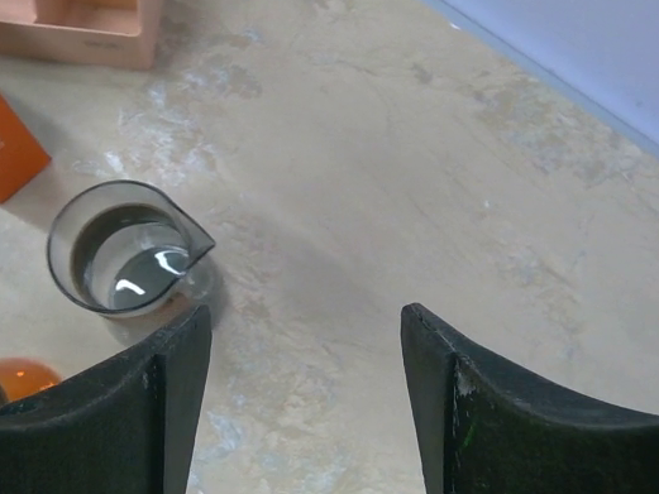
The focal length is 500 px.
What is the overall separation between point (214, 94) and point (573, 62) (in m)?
0.339

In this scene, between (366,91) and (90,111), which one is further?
(366,91)

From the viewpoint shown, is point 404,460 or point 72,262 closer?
point 72,262

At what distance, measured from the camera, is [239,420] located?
35.2 centimetres

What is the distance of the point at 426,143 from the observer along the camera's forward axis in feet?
1.455

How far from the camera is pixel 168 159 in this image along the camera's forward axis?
0.407 meters

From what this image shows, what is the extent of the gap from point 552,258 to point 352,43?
0.263m

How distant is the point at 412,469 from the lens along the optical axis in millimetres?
356

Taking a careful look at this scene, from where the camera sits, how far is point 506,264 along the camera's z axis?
1.368 feet

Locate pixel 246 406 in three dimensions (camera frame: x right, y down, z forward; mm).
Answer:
(-61, 116, 355)

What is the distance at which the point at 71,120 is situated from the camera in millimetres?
407

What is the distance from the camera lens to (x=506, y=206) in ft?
1.424

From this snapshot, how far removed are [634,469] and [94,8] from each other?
1.696 ft

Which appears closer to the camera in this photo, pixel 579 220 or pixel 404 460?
pixel 404 460

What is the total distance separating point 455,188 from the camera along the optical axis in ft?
1.421

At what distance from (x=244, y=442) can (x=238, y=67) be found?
31.5 centimetres

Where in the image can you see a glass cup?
(130, 248)

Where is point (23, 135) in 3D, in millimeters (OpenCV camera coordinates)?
(-220, -80, 347)
